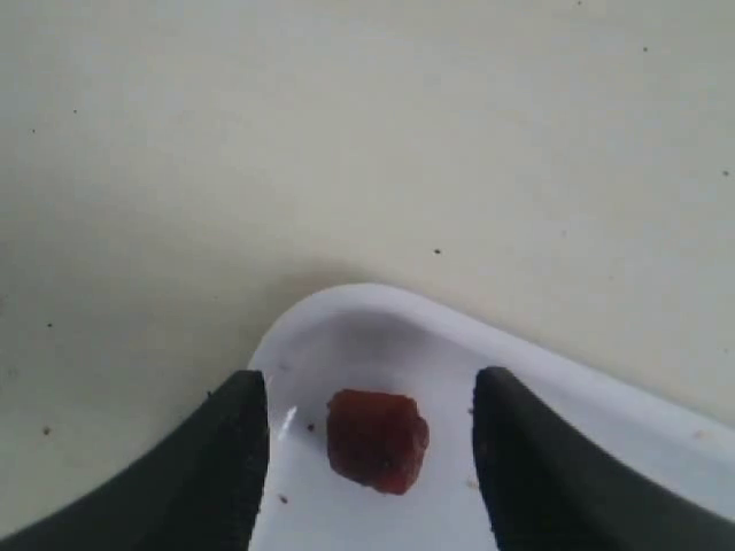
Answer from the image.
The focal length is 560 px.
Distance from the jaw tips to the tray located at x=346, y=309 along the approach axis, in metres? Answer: around 0.03 m
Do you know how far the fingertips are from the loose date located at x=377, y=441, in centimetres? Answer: around 1 cm
